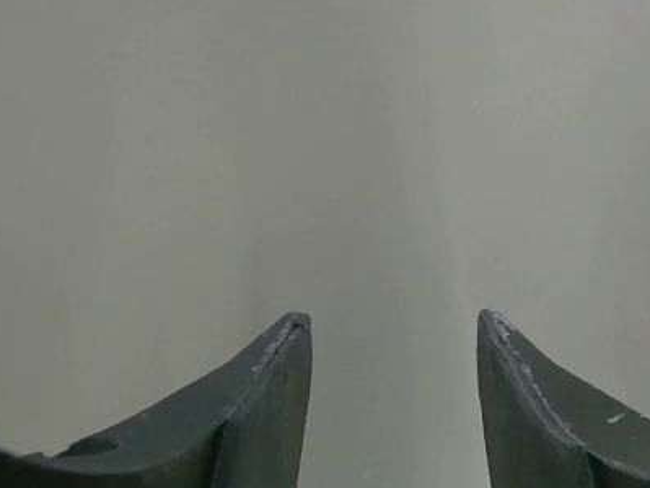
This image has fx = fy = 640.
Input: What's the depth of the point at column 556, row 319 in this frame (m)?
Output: Approx. 0.307 m.
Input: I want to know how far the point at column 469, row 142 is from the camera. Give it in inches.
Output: Approx. 13.4 in.
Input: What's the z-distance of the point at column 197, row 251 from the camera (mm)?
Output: Approx. 338 mm.
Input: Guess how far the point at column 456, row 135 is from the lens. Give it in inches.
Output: Approx. 13.5 in.
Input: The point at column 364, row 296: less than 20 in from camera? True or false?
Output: True.
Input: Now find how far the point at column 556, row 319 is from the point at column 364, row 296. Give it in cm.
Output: Approx. 9.7 cm.
